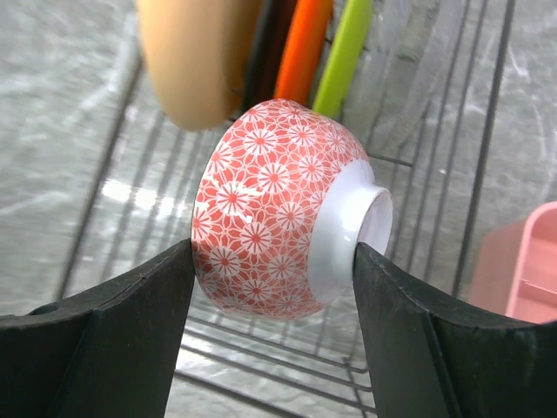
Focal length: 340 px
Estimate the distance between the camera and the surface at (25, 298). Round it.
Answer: Around 13 inches.
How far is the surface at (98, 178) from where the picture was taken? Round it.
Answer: Depth: 14 inches.
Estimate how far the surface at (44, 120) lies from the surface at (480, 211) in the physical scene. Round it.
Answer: Just about 19 inches.
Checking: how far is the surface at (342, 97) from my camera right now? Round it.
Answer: Its depth is about 10 inches.
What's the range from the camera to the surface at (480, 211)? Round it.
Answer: Maybe 13 inches.
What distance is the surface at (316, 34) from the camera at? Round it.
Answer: Estimated at 9 inches.
